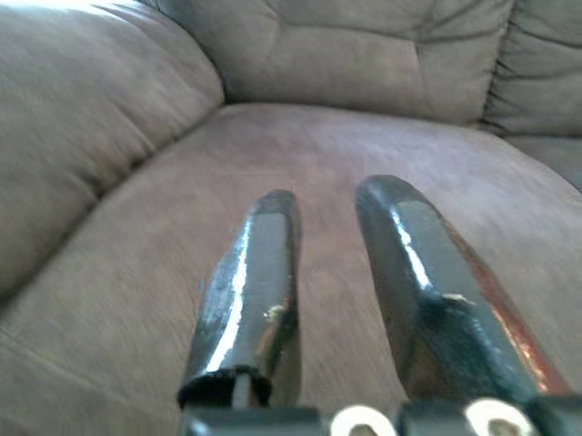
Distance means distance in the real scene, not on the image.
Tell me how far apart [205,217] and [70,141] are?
116mm

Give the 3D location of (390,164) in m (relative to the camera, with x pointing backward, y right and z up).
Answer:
(-0.362, 0.100, 0.046)

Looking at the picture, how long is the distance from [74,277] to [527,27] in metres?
0.700

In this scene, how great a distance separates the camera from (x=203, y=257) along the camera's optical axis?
25.2cm

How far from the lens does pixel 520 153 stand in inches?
19.03

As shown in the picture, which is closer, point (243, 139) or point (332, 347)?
point (332, 347)

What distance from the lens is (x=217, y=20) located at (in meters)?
0.560

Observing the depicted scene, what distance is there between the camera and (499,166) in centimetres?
39.7

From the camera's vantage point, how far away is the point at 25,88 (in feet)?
0.859

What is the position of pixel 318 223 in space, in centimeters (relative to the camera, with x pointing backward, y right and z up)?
(-27.8, 2.2, -0.9)

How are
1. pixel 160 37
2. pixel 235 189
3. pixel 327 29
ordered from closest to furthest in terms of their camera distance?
pixel 235 189 → pixel 160 37 → pixel 327 29

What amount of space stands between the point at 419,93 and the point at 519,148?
171 millimetres

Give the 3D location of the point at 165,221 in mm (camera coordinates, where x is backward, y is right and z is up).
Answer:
(-278, -95, -7)

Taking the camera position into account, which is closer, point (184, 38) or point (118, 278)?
point (118, 278)

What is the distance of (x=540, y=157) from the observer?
1.620 feet

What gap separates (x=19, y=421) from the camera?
0.216 m

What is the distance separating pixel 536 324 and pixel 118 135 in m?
0.355

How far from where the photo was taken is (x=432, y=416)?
51 mm

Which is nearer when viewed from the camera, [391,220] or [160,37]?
[391,220]

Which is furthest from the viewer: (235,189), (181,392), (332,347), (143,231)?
(235,189)

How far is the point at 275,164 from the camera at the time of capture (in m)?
0.346

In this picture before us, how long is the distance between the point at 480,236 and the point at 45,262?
0.316 metres

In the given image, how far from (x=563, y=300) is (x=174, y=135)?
0.394 meters
